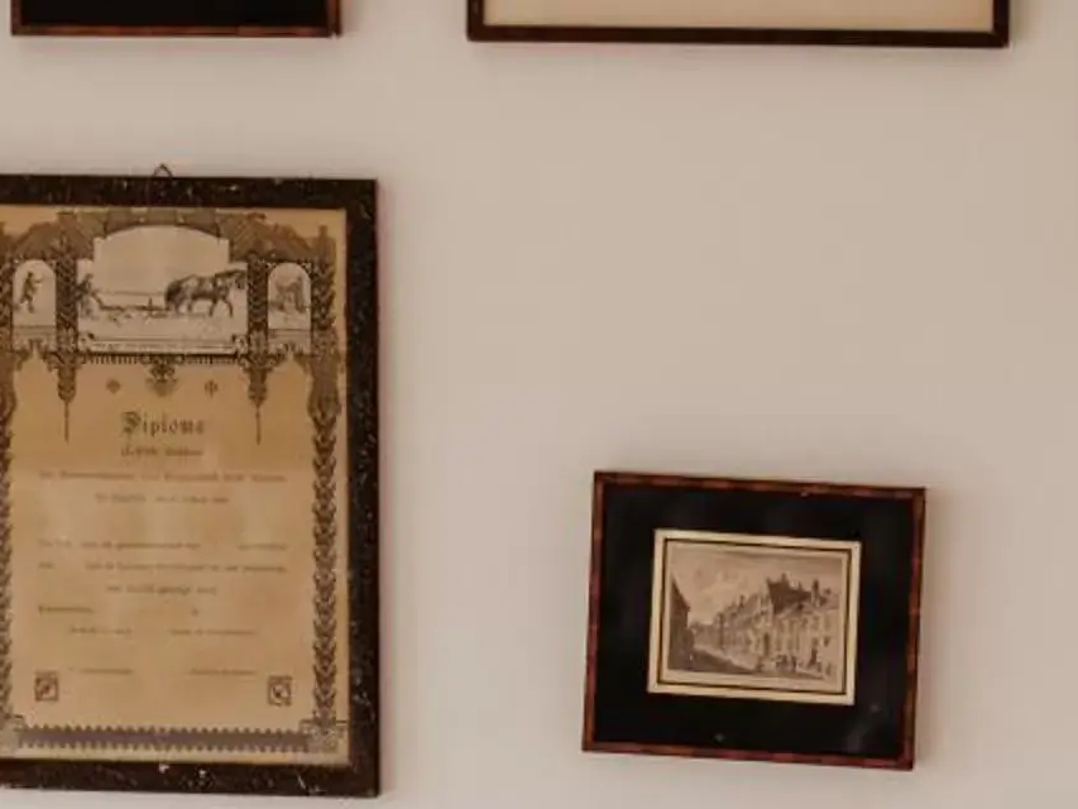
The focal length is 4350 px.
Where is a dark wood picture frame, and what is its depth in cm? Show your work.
Position in the image: (327, 477)
Opposite edges: (138, 181), (191, 795)
Size in pixels = √((191 - 138)² + (795 - 181)²) = 616 px
True size ≈ 40.0 cm
Depth = focal length × true size / size in pixels = 4350 × 40.0 / 616 = 282.5 cm
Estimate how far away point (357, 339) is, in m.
2.802
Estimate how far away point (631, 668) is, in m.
2.796
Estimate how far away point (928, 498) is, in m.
2.785
